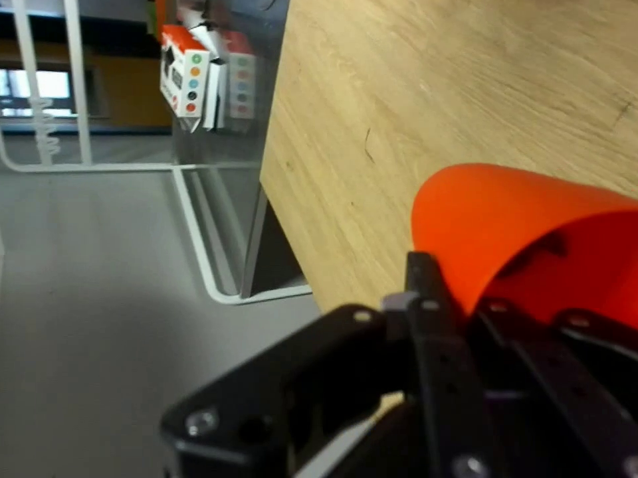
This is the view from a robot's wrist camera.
Taking the point at (333, 277) as the reference, the point at (68, 170) is farther away by 0.967 metres.
The point at (245, 259) appears at a camera distance of 1.120 metres.
From the look of it, the point at (561, 44) is 0.309 metres from the camera.
